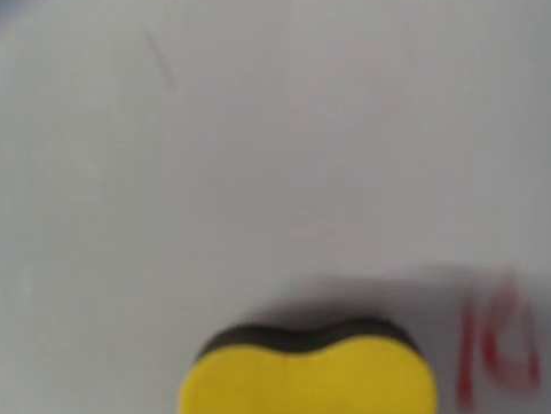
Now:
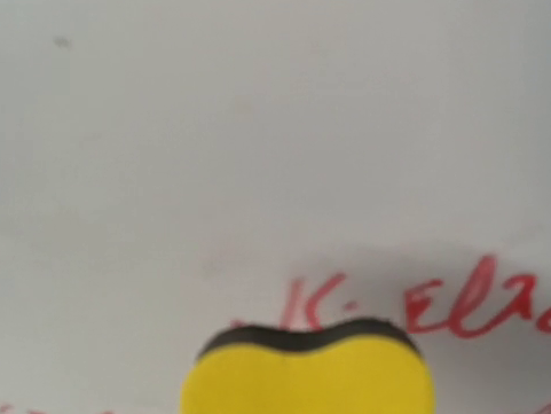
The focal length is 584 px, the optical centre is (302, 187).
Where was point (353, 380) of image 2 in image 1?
moved
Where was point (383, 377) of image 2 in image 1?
moved
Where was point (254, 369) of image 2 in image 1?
moved
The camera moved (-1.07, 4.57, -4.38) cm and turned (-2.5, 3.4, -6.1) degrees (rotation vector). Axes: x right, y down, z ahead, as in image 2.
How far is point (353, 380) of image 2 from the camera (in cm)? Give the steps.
In image 1: it moved, so can't triangulate
Depth by eye: about 8.0 cm
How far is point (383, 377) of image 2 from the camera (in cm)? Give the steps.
In image 1: it moved, so can't triangulate
Depth by eye: about 8.0 cm
